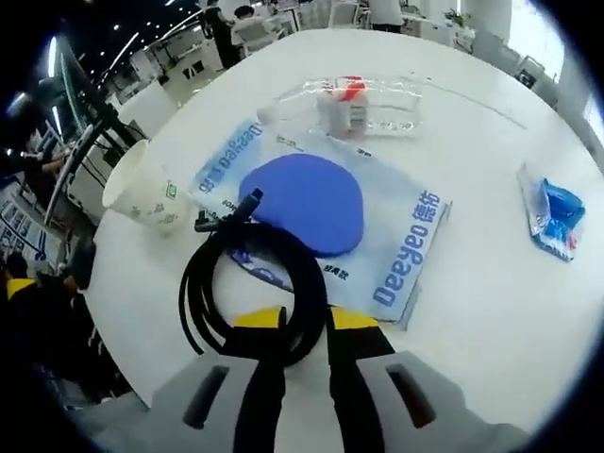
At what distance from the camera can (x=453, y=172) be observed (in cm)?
14.9

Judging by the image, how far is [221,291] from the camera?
0.139m

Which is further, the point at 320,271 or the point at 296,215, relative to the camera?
the point at 296,215

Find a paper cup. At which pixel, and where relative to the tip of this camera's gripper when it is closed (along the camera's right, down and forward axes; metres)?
(146, 200), offset (-0.139, -0.073, -0.004)

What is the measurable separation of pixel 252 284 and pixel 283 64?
1.468ft

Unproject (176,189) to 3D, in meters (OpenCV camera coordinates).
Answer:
(-0.121, -0.031, 0.157)

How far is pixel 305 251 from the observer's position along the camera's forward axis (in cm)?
12.4

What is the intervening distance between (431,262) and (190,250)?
20.1 cm

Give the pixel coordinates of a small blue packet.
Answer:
[556, 212]

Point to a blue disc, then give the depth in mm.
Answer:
[307, 203], 145 mm

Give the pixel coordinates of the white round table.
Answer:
[491, 312]

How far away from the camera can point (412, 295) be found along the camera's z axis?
95mm

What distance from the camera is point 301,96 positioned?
0.527ft

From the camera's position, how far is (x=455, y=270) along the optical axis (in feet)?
0.372

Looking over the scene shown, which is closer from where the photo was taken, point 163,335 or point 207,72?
point 163,335

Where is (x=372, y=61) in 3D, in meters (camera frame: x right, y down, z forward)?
(0.137, -0.328, 0.292)

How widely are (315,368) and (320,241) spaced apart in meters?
0.087

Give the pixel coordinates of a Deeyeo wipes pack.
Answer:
(405, 248)

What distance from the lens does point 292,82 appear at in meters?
0.278

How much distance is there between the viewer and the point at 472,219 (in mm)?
126

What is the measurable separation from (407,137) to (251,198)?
0.168 metres

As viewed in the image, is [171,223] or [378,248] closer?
[378,248]

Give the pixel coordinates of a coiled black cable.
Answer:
(201,283)
